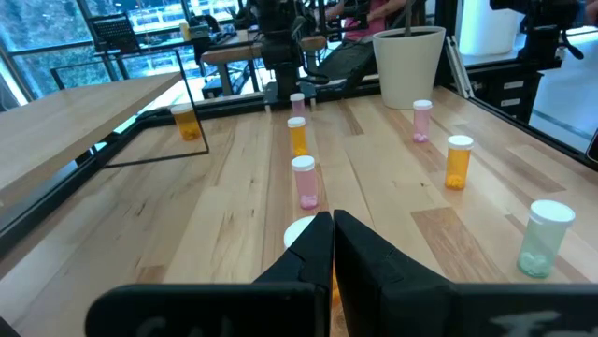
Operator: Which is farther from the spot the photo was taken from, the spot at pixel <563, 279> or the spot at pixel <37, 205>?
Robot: The spot at pixel <37, 205>
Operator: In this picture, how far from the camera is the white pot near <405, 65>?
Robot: 568 mm
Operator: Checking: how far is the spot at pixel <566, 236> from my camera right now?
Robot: 279 mm
